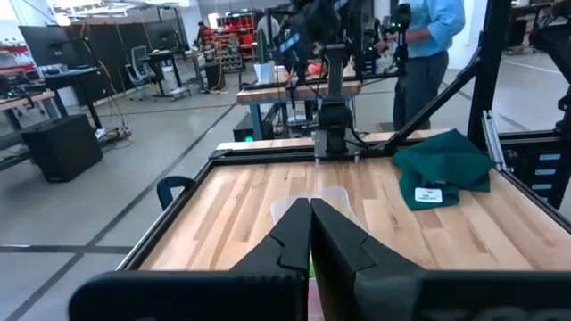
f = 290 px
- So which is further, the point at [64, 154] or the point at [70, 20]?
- the point at [70, 20]
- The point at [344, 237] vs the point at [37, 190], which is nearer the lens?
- the point at [344, 237]
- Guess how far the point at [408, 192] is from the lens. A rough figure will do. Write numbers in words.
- sixty-one centimetres
